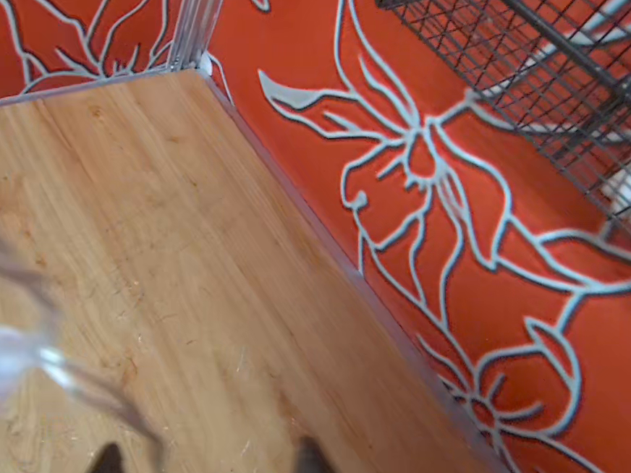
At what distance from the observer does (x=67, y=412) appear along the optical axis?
13.20 inches

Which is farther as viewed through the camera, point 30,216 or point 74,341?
point 30,216

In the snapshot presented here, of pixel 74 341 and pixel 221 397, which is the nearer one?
pixel 74 341

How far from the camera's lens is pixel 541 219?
421 millimetres

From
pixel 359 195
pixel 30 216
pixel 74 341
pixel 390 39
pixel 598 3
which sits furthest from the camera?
pixel 359 195

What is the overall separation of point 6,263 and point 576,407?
1.567 feet

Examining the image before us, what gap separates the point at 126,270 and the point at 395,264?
0.271m

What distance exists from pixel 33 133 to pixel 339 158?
32.0cm

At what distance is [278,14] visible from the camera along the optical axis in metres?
0.522

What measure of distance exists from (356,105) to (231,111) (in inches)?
6.84

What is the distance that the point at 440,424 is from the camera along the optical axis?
482 millimetres

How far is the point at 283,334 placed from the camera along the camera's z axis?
1.492 feet

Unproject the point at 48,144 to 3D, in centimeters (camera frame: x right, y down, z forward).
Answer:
(-26.9, -8.6, 44.0)

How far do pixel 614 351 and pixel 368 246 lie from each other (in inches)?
8.39

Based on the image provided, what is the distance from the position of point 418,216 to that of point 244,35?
28.3 cm

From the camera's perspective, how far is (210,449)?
373 millimetres

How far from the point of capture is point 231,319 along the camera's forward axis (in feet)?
1.437

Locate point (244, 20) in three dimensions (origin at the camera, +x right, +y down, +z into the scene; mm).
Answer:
(-86, -241, 558)

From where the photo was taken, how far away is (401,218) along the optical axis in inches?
19.92

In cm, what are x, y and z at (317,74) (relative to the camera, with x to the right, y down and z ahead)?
(-0.2, -16.1, 51.4)

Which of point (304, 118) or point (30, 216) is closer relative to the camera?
point (30, 216)

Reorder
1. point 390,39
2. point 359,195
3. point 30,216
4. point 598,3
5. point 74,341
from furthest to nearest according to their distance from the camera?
point 359,195, point 390,39, point 30,216, point 74,341, point 598,3

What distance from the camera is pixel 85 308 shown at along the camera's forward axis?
37.9 centimetres
